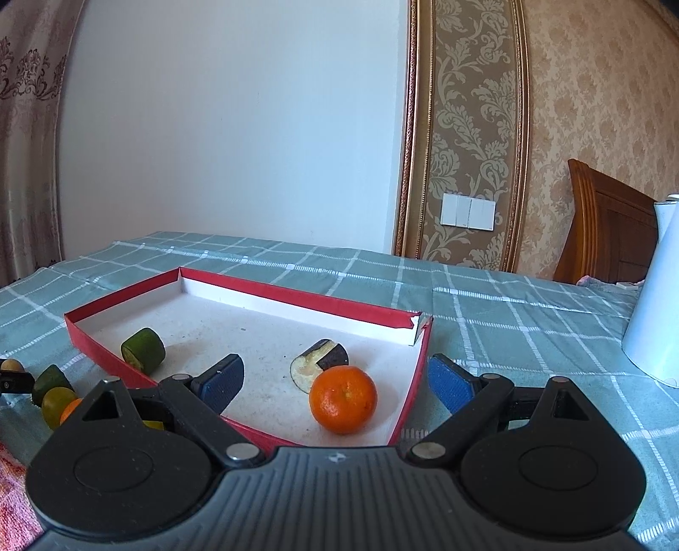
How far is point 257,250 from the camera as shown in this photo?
633 mm

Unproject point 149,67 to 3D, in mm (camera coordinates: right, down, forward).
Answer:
(-629, -725, 743)

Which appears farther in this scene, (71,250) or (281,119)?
(71,250)

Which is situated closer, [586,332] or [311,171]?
[586,332]

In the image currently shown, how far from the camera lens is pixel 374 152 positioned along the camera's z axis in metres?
0.872

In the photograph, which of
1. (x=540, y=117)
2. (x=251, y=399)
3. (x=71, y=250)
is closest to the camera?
(x=251, y=399)

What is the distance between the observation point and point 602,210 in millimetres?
806

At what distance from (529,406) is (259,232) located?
0.929 meters

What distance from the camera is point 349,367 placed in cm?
20.7

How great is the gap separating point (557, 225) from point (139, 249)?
1270mm

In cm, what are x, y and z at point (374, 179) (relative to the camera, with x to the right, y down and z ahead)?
(11.0, -30.3, 89.7)

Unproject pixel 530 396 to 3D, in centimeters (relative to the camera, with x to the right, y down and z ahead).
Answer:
(5.9, 3.5, 7.9)

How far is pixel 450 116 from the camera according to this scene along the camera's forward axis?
2.496 ft

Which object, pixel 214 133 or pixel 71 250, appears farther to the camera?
pixel 71 250

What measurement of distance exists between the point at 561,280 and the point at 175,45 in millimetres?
1555

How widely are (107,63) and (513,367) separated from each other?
4.663 feet

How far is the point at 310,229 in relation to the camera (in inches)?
36.96

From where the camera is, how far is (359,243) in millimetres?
956

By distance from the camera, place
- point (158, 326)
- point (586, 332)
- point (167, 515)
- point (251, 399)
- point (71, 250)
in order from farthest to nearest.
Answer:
point (71, 250), point (586, 332), point (158, 326), point (251, 399), point (167, 515)

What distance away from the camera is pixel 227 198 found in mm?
903

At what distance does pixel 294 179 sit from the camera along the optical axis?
89.0 centimetres

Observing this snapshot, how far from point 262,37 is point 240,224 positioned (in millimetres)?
607

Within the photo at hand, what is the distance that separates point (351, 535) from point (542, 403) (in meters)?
0.062
